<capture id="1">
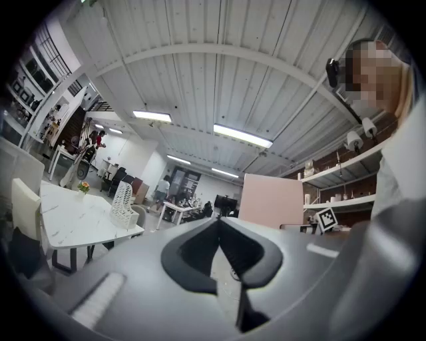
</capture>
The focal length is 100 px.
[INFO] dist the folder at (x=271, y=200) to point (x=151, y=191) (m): 5.42
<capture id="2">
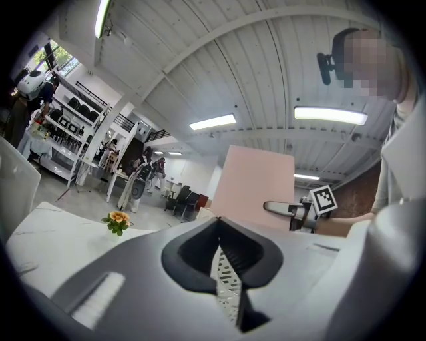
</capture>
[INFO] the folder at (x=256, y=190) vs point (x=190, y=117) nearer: folder at (x=256, y=190)
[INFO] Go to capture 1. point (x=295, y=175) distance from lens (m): 2.53
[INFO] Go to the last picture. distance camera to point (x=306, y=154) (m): 2.26
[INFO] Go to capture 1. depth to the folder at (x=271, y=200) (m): 0.35
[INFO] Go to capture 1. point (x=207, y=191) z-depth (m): 5.04
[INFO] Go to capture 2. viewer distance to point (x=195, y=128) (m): 2.38
